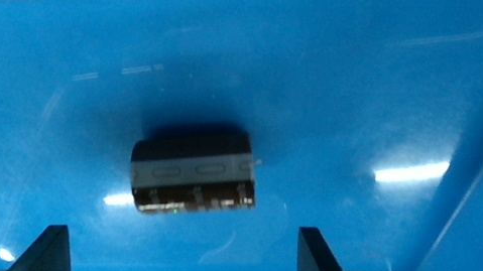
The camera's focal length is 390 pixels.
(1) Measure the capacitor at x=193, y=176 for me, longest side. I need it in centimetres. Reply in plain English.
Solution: Based on the photo, the length of the capacitor at x=193, y=176 is estimated at 4.4 cm.
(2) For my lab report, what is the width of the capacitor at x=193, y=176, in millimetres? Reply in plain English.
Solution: The estimated width of the capacitor at x=193, y=176 is 27 mm.
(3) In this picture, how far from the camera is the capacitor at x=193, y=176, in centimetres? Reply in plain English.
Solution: The capacitor at x=193, y=176 lies at roughly 14.2 cm from the camera.
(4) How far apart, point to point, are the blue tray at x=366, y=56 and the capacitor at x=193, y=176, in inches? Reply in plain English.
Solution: Going straight from the blue tray at x=366, y=56 to the capacitor at x=193, y=176 covers 3.0 in.
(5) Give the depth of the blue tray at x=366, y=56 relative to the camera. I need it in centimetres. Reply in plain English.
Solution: Measured from the camera, the blue tray at x=366, y=56 is 13.8 cm away.
